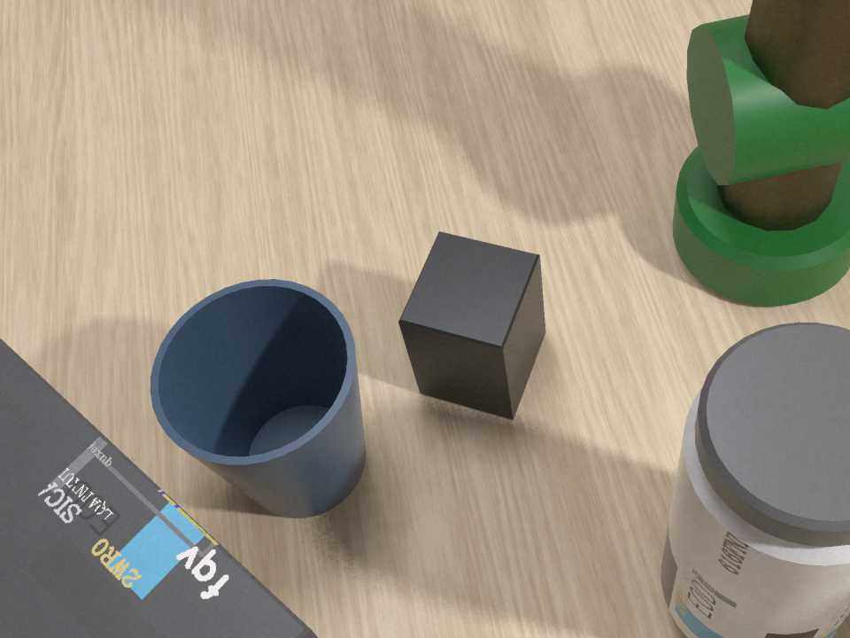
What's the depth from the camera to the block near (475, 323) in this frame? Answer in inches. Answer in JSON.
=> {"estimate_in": 15.6}
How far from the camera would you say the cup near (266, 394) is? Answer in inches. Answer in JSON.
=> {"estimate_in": 17.4}
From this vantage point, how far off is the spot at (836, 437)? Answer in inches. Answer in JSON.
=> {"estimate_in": 10.6}
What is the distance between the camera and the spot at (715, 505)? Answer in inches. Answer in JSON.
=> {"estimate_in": 11.1}
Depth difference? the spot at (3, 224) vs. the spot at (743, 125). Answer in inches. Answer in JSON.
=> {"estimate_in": 6.7}
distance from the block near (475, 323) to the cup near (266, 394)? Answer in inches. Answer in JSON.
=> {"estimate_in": 4.0}
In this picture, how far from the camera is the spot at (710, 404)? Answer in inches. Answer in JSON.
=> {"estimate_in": 11.0}
